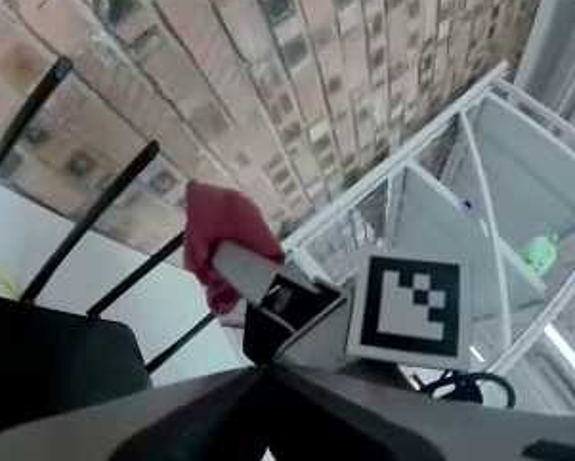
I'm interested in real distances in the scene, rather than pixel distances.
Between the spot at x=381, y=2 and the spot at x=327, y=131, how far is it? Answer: around 29.0cm
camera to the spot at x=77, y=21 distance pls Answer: around 22.8cm
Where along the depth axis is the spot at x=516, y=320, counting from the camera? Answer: around 79.0cm
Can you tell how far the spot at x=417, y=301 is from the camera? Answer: around 14.7cm
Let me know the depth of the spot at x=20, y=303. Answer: around 19.2cm
